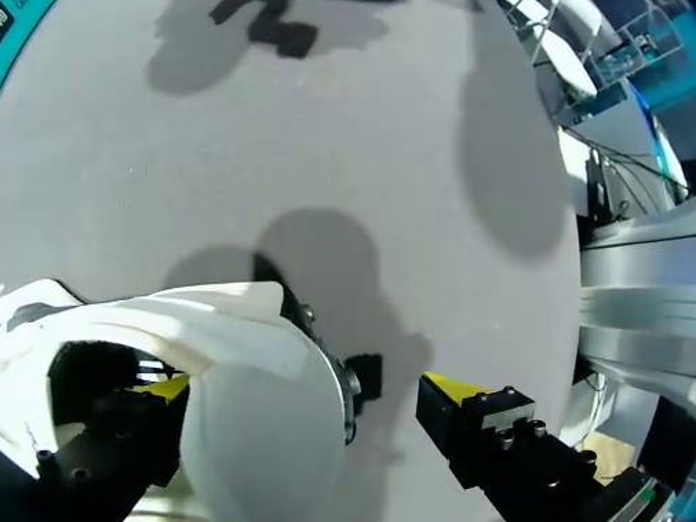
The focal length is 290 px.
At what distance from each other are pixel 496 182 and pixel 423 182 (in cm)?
6.5

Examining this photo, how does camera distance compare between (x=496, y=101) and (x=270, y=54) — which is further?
(x=496, y=101)

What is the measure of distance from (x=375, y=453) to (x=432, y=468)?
52 millimetres

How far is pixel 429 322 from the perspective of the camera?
17.1 cm

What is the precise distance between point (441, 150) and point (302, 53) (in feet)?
0.392

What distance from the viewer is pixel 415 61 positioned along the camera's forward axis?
0.611 feet

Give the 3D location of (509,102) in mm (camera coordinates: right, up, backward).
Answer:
(148, 144, -206)

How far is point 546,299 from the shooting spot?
19.7 centimetres

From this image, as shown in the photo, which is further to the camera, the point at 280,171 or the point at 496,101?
the point at 496,101

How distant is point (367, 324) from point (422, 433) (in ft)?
0.290

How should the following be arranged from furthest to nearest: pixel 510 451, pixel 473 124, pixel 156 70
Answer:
pixel 473 124 → pixel 156 70 → pixel 510 451

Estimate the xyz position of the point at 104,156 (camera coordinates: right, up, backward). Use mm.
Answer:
(-157, 71, -131)

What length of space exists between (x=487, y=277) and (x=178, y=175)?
0.676ft

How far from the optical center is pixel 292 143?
16.0 cm

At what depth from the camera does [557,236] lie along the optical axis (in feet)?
0.674

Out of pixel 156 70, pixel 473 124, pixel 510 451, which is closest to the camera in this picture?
pixel 510 451

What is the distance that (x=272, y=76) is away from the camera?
0.160 meters

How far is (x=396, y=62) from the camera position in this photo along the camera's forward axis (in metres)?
0.182

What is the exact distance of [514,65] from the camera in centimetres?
21.7

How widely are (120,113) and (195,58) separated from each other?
2.56 inches

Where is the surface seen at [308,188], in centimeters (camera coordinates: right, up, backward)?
(-2.2, 4.1, -16.0)

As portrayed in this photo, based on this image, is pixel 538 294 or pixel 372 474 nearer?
pixel 372 474

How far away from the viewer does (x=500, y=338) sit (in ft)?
0.603
